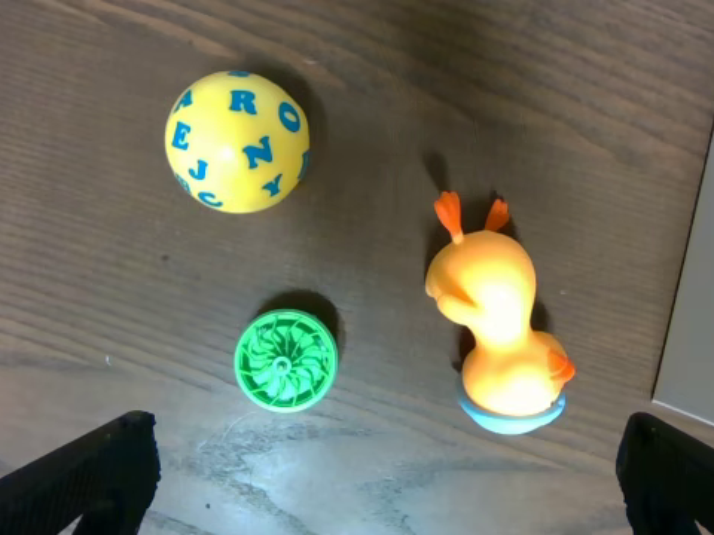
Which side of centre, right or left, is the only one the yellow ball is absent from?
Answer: Right.
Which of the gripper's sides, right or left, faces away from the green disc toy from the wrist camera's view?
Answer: Right.
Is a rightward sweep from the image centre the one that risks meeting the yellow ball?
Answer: No.
